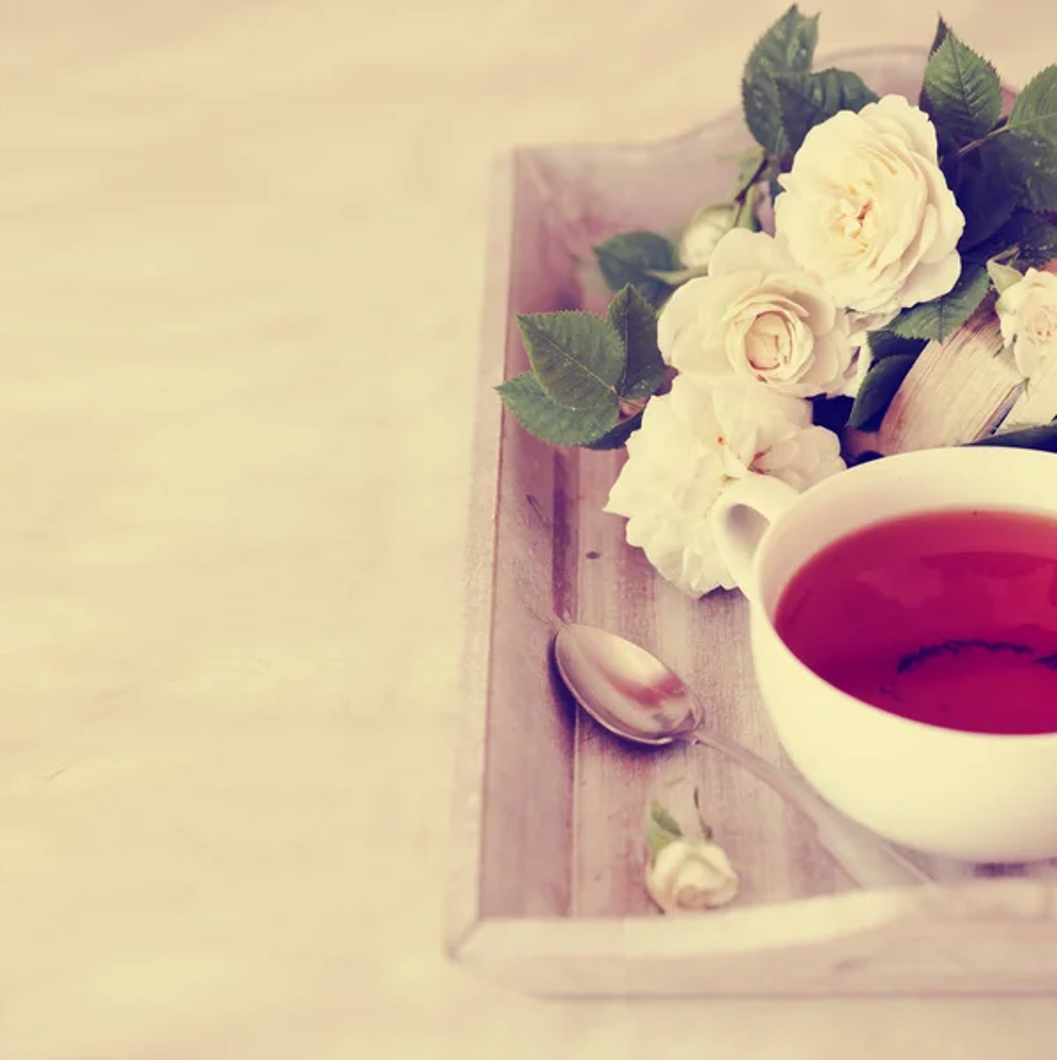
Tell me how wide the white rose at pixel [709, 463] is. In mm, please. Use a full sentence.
The span of the white rose at pixel [709, 463] from edge to edge is 59mm.

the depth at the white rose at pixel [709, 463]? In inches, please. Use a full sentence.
The estimated depth of the white rose at pixel [709, 463] from the camera is 23.3in.

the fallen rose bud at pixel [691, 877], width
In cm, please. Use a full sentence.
For the fallen rose bud at pixel [691, 877], the width is 2.2cm.

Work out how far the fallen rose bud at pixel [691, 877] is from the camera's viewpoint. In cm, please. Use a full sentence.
From where the picture was taken, the fallen rose bud at pixel [691, 877] is about 53.1cm away.

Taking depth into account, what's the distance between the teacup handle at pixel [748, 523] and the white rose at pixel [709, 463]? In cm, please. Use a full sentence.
The Euclidean distance from the teacup handle at pixel [748, 523] to the white rose at pixel [709, 463] measures 2.3cm.

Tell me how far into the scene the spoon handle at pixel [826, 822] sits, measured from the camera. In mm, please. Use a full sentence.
The range from the camera to the spoon handle at pixel [826, 822] is 550mm.

